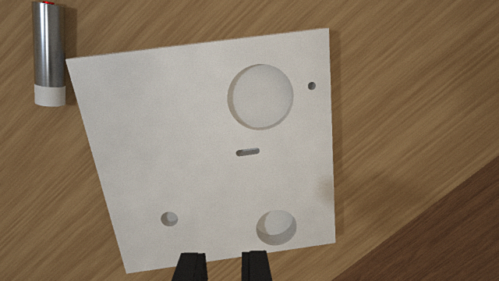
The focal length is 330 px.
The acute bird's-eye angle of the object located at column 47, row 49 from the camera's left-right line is 81 deg.
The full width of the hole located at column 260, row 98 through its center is 46 mm.
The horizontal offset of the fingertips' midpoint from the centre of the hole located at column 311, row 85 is 74 mm.
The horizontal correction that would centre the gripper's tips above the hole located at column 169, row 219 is 72 mm.
